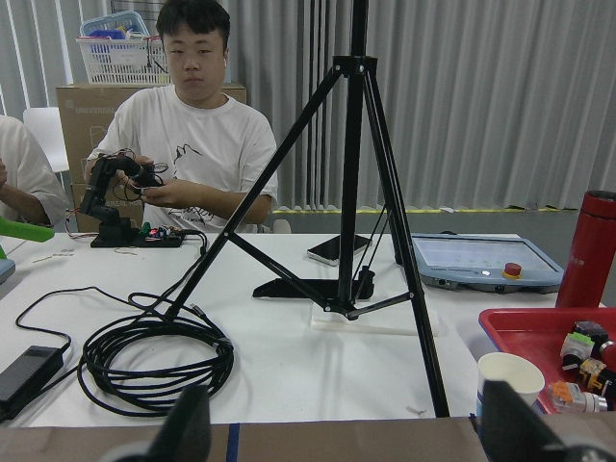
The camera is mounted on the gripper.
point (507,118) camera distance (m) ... 3.32
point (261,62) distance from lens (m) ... 3.04
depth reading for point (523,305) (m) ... 0.81
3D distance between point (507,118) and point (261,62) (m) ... 1.84
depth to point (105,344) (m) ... 0.66
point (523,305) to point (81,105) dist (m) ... 2.20
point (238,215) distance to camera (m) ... 0.67
